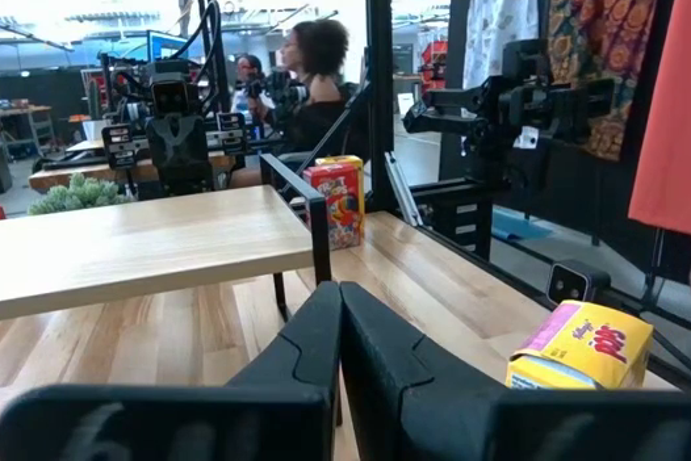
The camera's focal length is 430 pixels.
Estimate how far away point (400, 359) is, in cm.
6.6
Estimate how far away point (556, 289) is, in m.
0.439
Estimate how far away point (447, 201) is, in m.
0.834
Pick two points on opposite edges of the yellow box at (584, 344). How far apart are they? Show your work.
Physical span: about 6.2 cm
Opposite edges: (523, 344), (650, 344)
Span in pixels = 650 - 523 = 127 px
